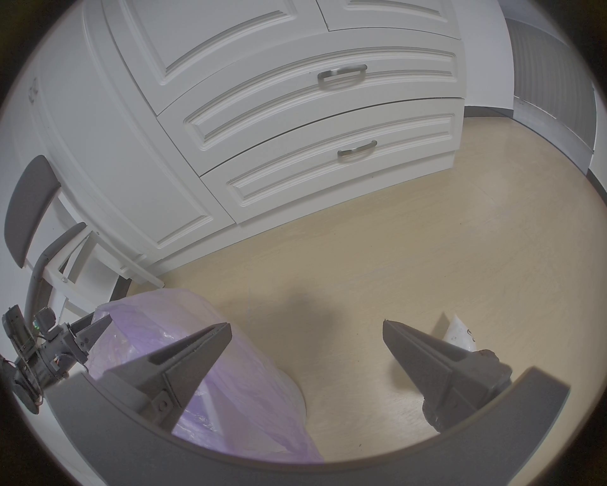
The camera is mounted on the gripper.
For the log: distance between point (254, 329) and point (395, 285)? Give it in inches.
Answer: 13.1 in
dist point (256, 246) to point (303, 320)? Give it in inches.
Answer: 11.4 in
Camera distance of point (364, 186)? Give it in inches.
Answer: 18.7 in
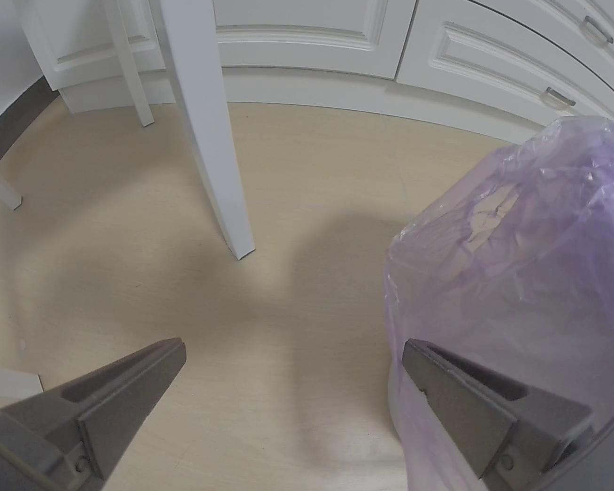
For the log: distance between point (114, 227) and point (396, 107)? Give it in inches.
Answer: 21.8 in
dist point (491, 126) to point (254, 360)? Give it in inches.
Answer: 25.8 in
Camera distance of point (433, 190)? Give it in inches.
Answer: 14.5 in
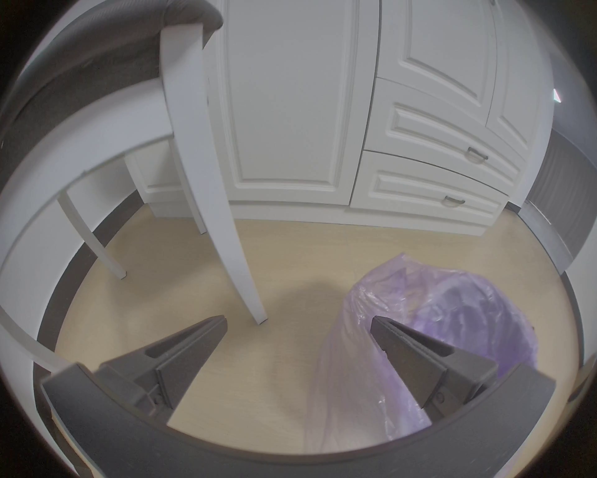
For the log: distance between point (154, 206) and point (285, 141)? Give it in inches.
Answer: 23.4 in
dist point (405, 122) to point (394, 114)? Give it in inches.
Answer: 1.5 in
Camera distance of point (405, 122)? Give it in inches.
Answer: 11.7 in
